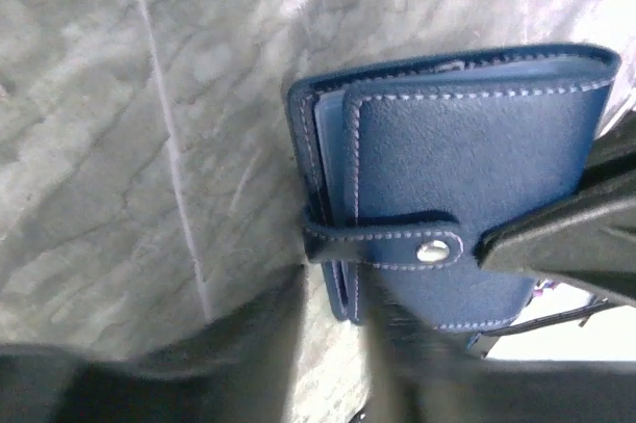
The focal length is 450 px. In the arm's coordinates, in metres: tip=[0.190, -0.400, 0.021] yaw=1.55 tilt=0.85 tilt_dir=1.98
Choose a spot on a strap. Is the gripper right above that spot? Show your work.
Strap: at (433, 248)
Where the gripper would land: (327, 271)
Gap right in the image ~ 0.014 m
Gap up in the image ~ 0.018 m
Image right, in the arm's axes = (cos(yaw), sin(yaw)) = (cos(1.55), sin(1.55)) = (0.021, 1.000)
Image up, in the arm's axes = (-sin(yaw), cos(yaw)) = (-1.000, 0.021)
Move = gap right * image right + gap up * image up = 0.014 * (0.021, 1.000) + 0.018 * (-1.000, 0.021) = (-0.018, 0.014) m
Goal = tip + move = (0.190, -0.400) + (-0.018, 0.014) = (0.172, -0.386) m
Distance to move = sqrt((-0.018)**2 + 0.014**2) = 0.023 m
Lined up (within 0.02 m)? 0.023 >= 0.02, so no
